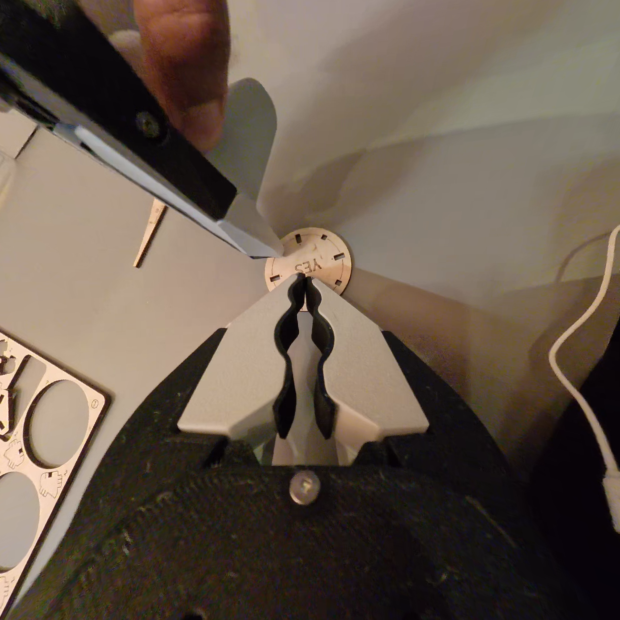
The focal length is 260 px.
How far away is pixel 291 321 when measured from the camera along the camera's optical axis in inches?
4.05

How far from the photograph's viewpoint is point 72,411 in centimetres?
17.0

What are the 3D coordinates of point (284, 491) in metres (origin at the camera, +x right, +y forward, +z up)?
(-0.005, 0.050, -0.035)

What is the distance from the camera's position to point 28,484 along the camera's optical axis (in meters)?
0.164

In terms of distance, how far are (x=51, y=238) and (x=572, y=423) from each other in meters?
0.357

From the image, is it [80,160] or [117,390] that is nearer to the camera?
[117,390]

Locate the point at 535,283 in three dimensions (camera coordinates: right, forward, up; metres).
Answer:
(0.114, 0.131, 0.013)

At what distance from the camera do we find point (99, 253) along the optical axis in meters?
0.197

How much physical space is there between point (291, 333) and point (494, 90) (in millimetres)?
195

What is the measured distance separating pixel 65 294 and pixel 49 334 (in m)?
0.031

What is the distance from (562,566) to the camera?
0.335ft

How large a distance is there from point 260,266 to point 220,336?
0.082 m

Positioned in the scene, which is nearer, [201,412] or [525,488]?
[201,412]

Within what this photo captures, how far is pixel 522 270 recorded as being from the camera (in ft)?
0.438

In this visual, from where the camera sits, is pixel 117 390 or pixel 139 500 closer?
pixel 139 500

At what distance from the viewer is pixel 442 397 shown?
0.073 m

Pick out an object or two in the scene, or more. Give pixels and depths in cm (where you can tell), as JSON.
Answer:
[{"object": "long wooden stick", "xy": [149, 234], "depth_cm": 18.7}, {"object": "grey table", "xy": [84, 302], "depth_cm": 19.0}, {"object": "round wooden disc", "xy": [322, 255], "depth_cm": 15.7}, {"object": "white cable", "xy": [566, 333]}]

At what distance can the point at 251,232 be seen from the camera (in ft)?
0.379
